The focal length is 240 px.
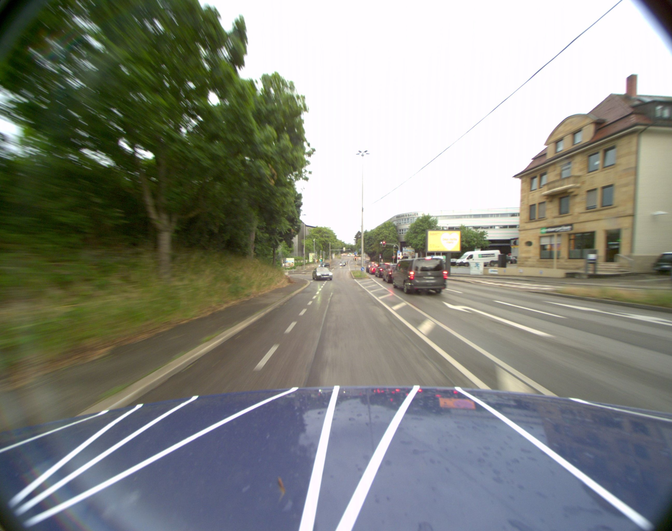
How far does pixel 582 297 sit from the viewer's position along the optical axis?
31.7 ft

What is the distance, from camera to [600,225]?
1989 centimetres

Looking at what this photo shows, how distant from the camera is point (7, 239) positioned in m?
5.24

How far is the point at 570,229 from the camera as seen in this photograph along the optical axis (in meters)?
21.5

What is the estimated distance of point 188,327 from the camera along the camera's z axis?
6.28 metres

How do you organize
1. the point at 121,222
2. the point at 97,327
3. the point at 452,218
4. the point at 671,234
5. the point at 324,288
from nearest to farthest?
the point at 97,327, the point at 121,222, the point at 324,288, the point at 671,234, the point at 452,218

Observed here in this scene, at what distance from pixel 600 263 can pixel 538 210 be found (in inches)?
327

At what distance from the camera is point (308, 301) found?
37.6 ft

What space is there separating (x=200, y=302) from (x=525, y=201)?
33934mm

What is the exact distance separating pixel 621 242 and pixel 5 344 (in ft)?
103

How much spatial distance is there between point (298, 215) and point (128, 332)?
1839 centimetres

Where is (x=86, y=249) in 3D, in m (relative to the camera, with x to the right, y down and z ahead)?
(-7.86, -0.59, 7.38)

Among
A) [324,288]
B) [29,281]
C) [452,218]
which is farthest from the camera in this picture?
[452,218]

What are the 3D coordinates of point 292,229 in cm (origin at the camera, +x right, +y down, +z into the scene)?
(-433, -368, 2261)

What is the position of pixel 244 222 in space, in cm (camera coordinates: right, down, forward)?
(-567, -280, 1440)

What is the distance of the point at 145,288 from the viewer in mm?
7569

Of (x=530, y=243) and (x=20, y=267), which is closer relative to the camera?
(x=20, y=267)

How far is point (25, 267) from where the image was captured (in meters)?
5.44

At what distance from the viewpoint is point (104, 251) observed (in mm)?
7725

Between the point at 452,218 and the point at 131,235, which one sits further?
the point at 452,218

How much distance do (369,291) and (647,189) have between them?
2307cm

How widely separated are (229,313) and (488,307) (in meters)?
9.63

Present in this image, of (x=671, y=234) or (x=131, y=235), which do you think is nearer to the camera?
(x=131, y=235)
